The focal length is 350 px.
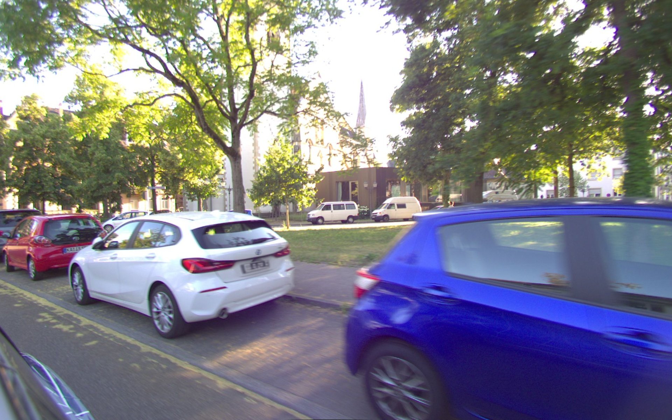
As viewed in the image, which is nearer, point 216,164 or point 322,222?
point 216,164

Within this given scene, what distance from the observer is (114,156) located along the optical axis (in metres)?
30.4

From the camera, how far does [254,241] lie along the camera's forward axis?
4.36 metres

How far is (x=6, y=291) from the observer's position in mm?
6966

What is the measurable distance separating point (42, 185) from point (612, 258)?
1613 inches

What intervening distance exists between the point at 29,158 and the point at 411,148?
34.3 metres

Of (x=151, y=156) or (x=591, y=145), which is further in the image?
(x=151, y=156)

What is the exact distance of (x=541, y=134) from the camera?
567 inches

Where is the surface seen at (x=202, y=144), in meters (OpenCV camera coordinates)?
(-6.57, -3.19, 17.93)

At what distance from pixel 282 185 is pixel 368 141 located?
31.3 ft

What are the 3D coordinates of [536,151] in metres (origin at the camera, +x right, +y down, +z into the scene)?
(5.88, -1.61, 10.01)

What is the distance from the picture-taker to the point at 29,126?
1324 inches

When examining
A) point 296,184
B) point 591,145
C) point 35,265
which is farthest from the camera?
point 591,145

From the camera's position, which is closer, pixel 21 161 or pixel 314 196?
pixel 314 196

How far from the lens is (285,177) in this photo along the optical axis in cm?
2376

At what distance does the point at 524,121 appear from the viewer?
7.73 m

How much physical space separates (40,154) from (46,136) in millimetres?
1992

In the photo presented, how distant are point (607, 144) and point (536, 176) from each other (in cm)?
1772

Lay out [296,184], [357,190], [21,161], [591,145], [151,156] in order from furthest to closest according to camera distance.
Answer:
[151,156]
[357,190]
[21,161]
[591,145]
[296,184]

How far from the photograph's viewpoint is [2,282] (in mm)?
7893

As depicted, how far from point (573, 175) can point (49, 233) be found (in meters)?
27.5

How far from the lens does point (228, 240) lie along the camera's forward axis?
425cm

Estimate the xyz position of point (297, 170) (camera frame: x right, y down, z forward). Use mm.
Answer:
(-2232, -2484, 23454)
